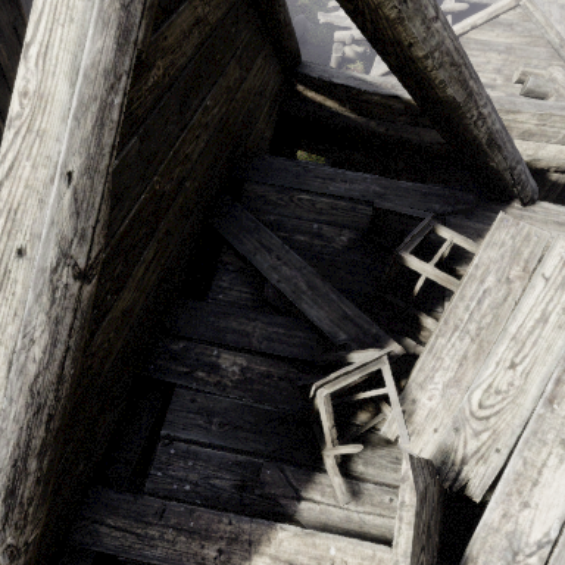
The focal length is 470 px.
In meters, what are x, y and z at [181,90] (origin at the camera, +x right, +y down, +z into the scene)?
(-0.67, -1.23, 3.23)

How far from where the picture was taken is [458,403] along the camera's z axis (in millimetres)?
3026

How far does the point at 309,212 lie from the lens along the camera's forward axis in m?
4.70

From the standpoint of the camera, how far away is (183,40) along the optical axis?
3119 mm

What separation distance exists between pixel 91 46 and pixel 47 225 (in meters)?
0.69

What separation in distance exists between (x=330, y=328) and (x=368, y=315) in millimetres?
484

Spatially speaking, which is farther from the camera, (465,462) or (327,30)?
(327,30)

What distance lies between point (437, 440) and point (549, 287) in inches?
49.0

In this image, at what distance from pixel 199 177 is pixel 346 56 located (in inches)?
1028

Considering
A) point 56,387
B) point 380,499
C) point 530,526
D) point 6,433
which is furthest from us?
point 380,499

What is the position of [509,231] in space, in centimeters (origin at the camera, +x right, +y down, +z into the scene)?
(159, -33, 349)

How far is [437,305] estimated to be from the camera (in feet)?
13.5

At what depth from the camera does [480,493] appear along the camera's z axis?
2.77 meters

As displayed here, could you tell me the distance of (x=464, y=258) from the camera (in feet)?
14.3

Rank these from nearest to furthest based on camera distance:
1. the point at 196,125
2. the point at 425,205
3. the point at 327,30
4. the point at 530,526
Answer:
the point at 530,526 → the point at 196,125 → the point at 425,205 → the point at 327,30

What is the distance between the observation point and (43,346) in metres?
1.71

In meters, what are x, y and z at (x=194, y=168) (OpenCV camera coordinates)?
(-0.69, -0.86, 3.77)

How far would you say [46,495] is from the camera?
1.77 metres

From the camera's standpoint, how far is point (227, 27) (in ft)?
13.0

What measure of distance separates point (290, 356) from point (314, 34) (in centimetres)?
2935

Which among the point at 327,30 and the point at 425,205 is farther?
the point at 327,30

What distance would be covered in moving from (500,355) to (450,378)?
1.11ft

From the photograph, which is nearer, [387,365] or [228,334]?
[387,365]
